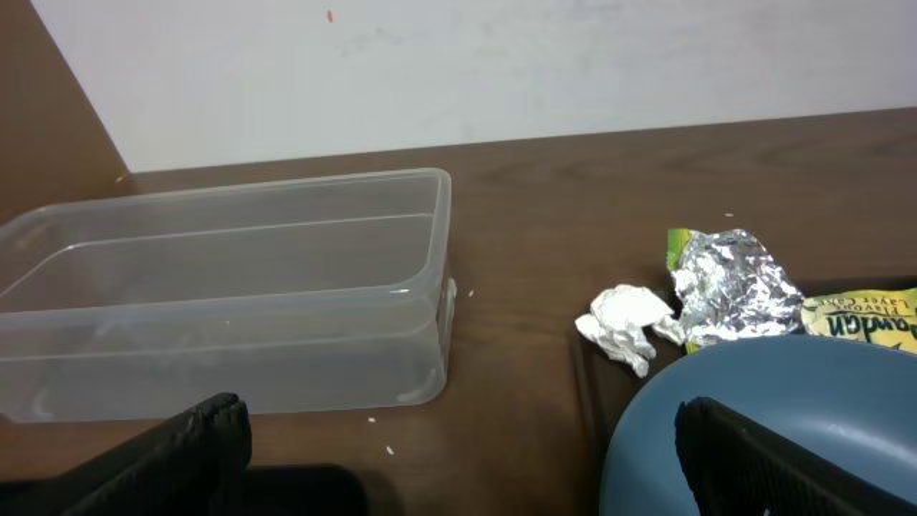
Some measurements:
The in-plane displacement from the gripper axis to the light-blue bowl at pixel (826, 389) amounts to 18 centimetres right and 8 centimetres down.
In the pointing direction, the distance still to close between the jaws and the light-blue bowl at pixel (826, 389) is 10 centimetres.
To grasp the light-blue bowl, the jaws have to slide right.
